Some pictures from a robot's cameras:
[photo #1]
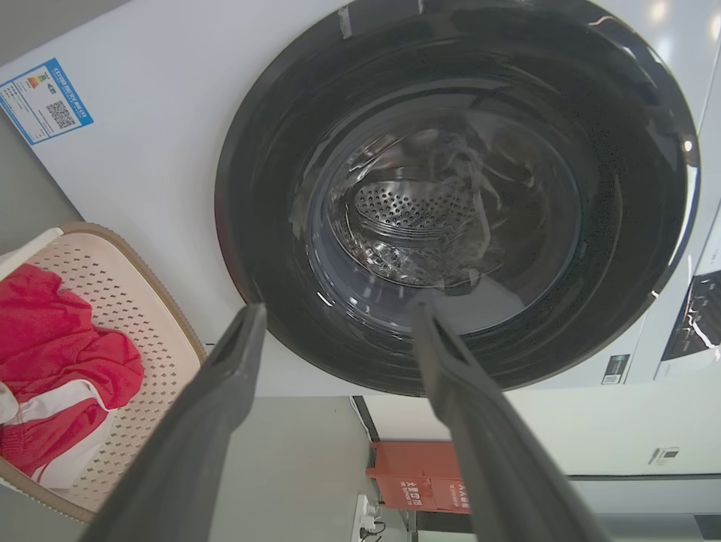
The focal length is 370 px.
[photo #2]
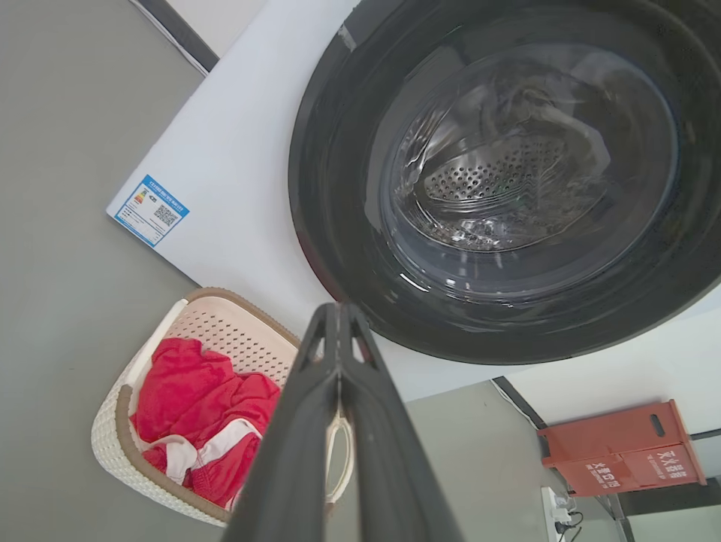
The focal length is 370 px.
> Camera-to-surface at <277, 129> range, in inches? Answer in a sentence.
Relative to the camera, the surface at <277, 129> sits at a depth of 17.3 inches.
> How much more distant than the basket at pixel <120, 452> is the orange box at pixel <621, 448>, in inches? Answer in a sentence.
Relative to the camera, the orange box at pixel <621, 448> is deeper than the basket at pixel <120, 452> by 51.8 inches.
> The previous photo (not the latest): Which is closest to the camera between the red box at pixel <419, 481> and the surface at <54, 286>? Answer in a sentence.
Of the red box at pixel <419, 481> and the surface at <54, 286>, the lower depth value goes to the surface at <54, 286>.
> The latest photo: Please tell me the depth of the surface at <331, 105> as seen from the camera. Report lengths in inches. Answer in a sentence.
Along the camera's viewing axis, the surface at <331, 105> is 15.8 inches out.
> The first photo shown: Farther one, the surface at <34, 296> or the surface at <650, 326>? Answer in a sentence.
For the surface at <34, 296> versus the surface at <650, 326>, the deeper object is the surface at <650, 326>.
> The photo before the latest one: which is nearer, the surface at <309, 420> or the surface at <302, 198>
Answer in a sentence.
Comparing the surface at <309, 420> and the surface at <302, 198>, the smaller distance from the camera belongs to the surface at <302, 198>.
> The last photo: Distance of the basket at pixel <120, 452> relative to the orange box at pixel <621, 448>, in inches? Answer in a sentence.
Measured point to point, the orange box at pixel <621, 448> and the basket at pixel <120, 452> are 79.7 inches apart.
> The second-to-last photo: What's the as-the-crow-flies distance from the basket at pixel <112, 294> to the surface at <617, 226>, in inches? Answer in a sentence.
Taking depth into account, the basket at pixel <112, 294> and the surface at <617, 226> are 24.1 inches apart.
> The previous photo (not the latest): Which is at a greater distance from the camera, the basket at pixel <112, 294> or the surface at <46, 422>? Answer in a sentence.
Looking at the basket at pixel <112, 294> and the surface at <46, 422>, the one further back is the basket at pixel <112, 294>.
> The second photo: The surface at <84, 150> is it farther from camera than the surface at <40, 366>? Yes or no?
yes
